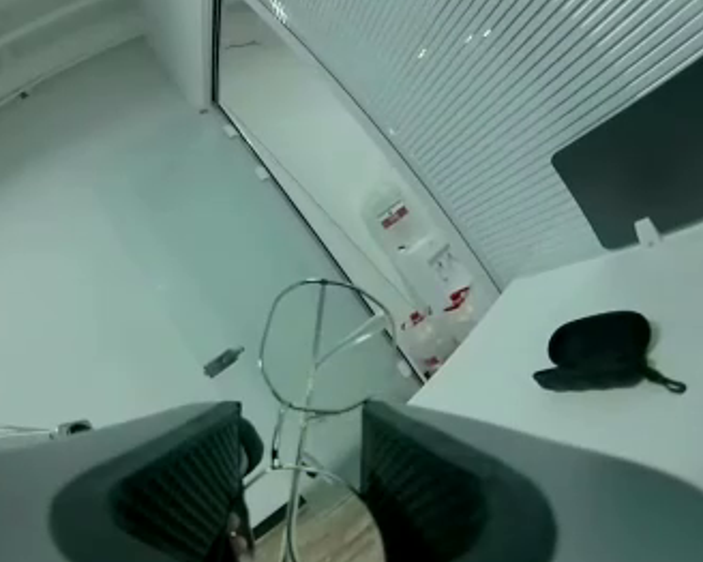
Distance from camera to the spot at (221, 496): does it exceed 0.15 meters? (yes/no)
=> no
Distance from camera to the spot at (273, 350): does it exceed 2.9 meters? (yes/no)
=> no
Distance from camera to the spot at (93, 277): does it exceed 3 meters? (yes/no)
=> no
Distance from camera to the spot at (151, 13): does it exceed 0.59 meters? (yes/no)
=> yes
